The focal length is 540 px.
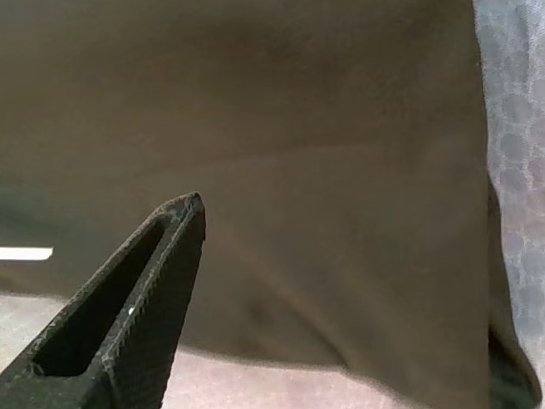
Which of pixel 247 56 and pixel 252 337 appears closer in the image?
pixel 247 56

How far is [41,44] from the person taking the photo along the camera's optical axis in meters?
0.169

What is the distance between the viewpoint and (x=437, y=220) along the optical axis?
0.131 metres

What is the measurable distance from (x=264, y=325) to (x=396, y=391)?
0.169 ft

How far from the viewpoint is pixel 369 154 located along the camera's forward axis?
0.442ft

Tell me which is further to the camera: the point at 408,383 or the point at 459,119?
the point at 408,383

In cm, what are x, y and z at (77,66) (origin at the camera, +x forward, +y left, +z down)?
(16.8, 5.5, -4.0)

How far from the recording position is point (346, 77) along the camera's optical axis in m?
0.126

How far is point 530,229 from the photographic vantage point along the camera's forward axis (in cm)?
12.1

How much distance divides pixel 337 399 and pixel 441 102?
0.128 meters

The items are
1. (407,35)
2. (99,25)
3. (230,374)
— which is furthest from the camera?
(230,374)

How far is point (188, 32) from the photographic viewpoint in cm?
14.2

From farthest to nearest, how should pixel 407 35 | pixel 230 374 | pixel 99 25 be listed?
pixel 230 374, pixel 99 25, pixel 407 35

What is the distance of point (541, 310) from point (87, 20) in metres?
0.145

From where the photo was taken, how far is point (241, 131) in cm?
15.4

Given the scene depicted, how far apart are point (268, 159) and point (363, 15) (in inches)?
2.05

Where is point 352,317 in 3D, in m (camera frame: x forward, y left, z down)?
(0.161, -0.024, 0.034)

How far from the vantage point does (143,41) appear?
0.151 m

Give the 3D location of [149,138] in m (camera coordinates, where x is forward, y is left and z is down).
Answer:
(0.170, 0.036, -0.020)

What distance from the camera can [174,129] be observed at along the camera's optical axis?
0.166 meters

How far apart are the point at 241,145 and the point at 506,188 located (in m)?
0.075

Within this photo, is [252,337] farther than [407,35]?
Yes
